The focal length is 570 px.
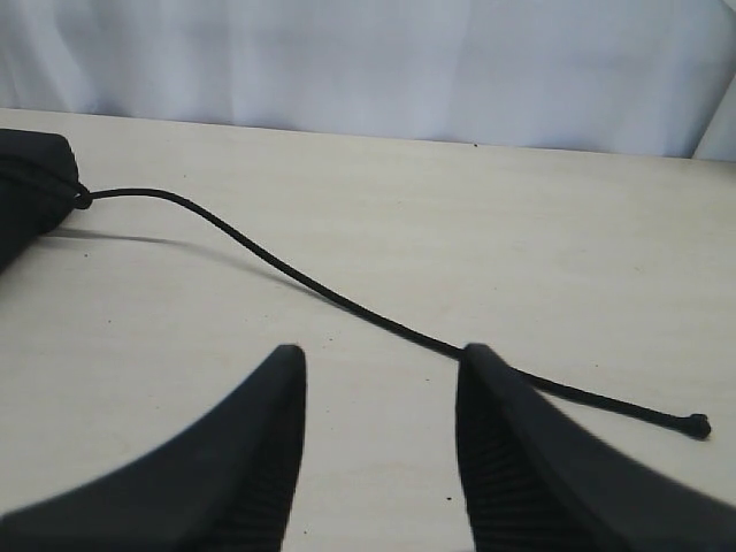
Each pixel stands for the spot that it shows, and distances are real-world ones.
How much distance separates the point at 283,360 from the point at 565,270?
1.428ft

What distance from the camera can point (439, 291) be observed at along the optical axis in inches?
18.12

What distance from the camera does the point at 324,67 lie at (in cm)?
66.3

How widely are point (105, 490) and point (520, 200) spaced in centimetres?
57.5

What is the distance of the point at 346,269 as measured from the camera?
47.6 centimetres

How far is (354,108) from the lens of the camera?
0.691 metres

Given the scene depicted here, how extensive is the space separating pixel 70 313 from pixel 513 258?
1.177ft

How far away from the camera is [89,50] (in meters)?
0.662

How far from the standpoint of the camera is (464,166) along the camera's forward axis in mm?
662

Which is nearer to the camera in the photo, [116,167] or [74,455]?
[74,455]

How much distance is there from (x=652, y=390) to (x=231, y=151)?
48.2 centimetres

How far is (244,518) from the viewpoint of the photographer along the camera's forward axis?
0.068 metres

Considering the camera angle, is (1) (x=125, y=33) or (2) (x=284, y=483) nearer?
(2) (x=284, y=483)

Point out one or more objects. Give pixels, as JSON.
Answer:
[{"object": "cord", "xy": [291, 271]}]

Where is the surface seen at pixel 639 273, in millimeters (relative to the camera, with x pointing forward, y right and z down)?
(504, 241, 17)

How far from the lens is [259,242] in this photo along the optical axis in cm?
50.0

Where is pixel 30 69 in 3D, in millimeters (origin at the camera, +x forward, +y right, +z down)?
(674, -396, -218)

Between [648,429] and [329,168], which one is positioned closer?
[648,429]
